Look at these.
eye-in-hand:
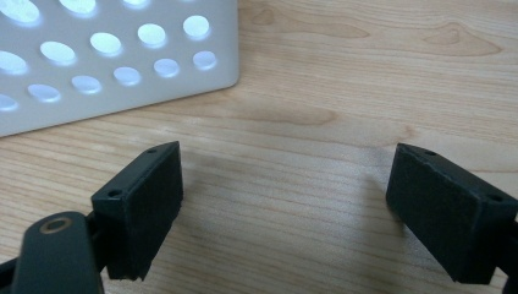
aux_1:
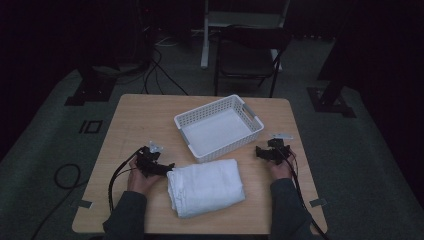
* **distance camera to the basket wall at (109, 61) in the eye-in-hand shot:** 0.095 metres
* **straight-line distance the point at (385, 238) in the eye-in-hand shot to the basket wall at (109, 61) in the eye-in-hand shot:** 0.118 metres
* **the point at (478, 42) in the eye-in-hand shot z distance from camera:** 0.141 metres
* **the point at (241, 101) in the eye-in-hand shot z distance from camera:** 0.123 metres
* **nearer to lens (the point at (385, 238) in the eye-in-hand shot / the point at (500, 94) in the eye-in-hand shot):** the point at (385, 238) in the eye-in-hand shot
